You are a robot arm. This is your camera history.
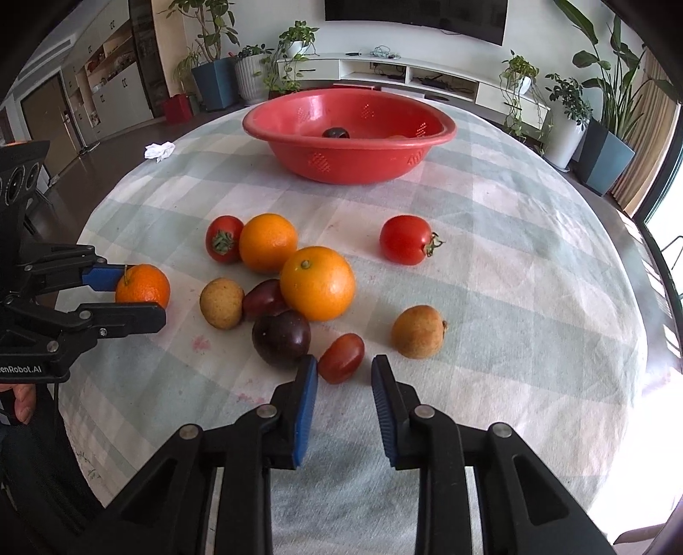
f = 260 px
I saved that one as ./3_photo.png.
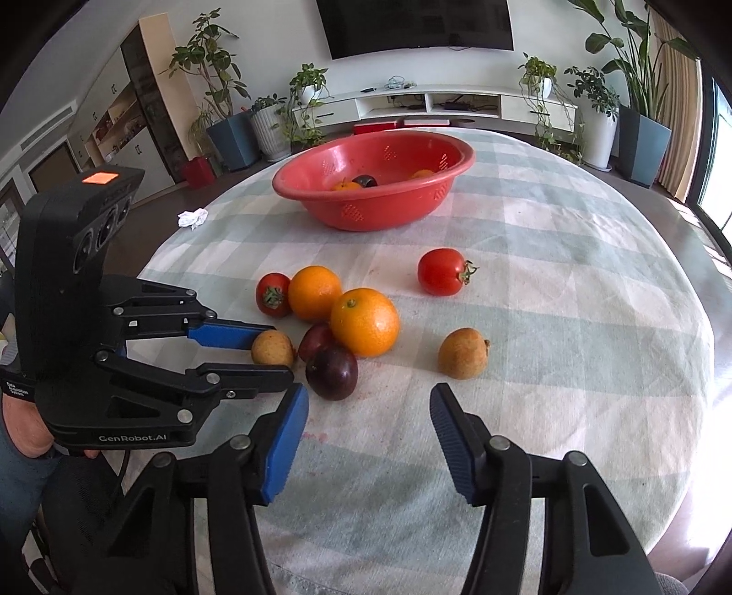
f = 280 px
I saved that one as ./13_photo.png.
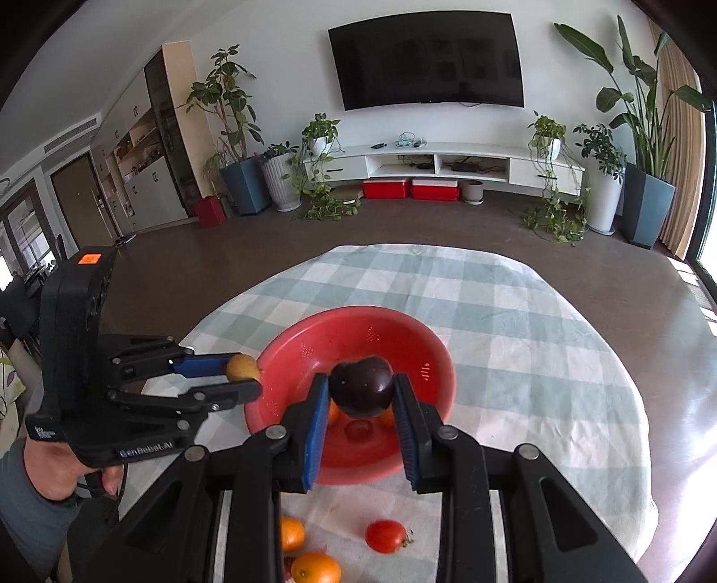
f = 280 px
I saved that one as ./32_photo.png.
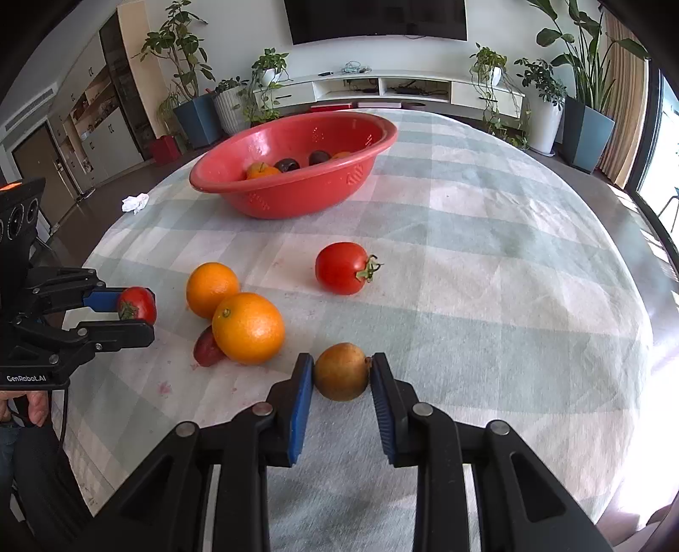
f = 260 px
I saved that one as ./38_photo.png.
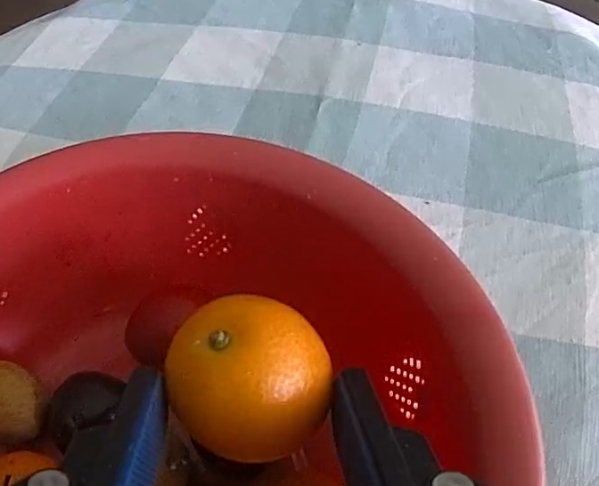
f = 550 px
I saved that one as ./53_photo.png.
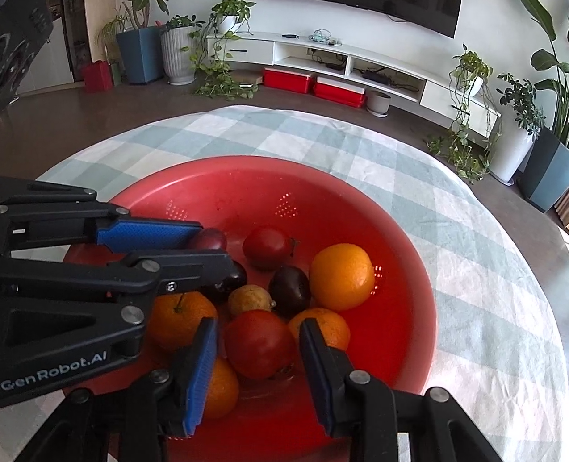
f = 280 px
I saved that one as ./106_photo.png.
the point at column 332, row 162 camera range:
30.5 centimetres.
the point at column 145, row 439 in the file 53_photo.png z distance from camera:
9.5 centimetres.
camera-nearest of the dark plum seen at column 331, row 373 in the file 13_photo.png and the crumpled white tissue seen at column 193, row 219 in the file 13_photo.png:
The dark plum.
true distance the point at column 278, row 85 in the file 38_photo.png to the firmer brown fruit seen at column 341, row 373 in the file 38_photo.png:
215.9 centimetres.
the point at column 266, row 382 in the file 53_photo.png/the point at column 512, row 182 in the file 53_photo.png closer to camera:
The point at column 266, row 382 in the file 53_photo.png.
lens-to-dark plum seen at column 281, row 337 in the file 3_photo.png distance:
11.6 centimetres.
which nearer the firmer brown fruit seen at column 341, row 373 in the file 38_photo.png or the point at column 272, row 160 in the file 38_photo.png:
The firmer brown fruit seen at column 341, row 373 in the file 38_photo.png.
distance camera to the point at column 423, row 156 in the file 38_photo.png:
27.0 centimetres.
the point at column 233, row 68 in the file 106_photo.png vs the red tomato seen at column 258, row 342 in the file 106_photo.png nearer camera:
The red tomato seen at column 258, row 342 in the file 106_photo.png.
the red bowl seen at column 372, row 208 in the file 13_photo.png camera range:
20.2 centimetres.
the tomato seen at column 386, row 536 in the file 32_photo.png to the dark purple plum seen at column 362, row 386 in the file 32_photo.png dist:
14.9 centimetres.
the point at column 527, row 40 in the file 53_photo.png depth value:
29.1 centimetres.
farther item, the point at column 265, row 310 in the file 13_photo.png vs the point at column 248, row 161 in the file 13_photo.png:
The point at column 248, row 161 in the file 13_photo.png.
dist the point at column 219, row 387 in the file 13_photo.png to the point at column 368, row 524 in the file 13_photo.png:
9.7 centimetres.
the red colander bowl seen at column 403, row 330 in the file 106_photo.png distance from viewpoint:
11.9 centimetres.
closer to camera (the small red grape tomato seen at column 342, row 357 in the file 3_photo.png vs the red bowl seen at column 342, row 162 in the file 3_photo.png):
The small red grape tomato.
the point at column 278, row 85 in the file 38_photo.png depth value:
146.1 centimetres.
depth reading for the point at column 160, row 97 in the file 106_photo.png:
169.6 centimetres.
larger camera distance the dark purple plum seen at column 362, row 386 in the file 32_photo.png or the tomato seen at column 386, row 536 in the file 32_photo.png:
The tomato.
